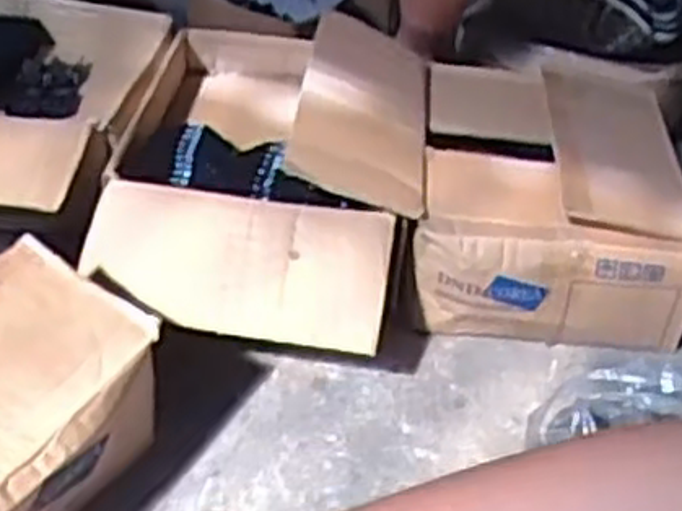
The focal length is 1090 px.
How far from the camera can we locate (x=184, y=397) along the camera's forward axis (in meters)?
0.990

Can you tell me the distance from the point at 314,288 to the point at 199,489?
0.649 feet

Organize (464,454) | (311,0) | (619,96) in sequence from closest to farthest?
(464,454)
(619,96)
(311,0)

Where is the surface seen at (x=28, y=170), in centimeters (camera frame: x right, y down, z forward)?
(-29.3, -8.1, 104.4)

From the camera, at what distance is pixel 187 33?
131.2 centimetres

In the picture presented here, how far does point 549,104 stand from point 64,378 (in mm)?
651

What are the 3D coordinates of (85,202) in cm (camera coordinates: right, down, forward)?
(-23.6, -5.0, 102.7)

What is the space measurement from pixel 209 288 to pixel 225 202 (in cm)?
8.5

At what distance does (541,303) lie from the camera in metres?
1.046

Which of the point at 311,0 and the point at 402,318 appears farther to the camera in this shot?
the point at 311,0

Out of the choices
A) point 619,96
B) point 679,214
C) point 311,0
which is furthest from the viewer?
point 311,0

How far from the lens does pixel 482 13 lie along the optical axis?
1.401 m

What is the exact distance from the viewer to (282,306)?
3.147 ft

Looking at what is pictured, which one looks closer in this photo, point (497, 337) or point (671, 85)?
point (497, 337)

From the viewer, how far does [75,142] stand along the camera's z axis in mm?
1075

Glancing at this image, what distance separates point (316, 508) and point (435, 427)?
14.1 cm

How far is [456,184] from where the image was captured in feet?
3.531

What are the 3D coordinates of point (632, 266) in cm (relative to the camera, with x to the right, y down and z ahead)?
(27.9, 1.0, 103.2)

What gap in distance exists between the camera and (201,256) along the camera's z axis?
38.29 inches

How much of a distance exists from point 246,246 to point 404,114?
280 millimetres

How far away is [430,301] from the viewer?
1068 millimetres

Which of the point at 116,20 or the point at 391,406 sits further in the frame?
the point at 116,20

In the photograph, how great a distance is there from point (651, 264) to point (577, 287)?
7.5 centimetres
